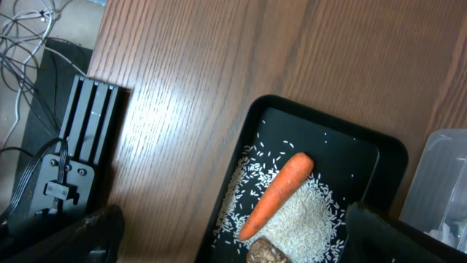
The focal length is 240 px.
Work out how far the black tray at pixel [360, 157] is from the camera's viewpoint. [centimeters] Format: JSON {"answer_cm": 29.8}
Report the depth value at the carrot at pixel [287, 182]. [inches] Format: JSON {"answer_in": 11.0}
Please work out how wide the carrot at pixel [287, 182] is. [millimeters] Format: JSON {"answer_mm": 26}
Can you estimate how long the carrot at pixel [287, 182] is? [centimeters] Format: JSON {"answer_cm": 13.4}
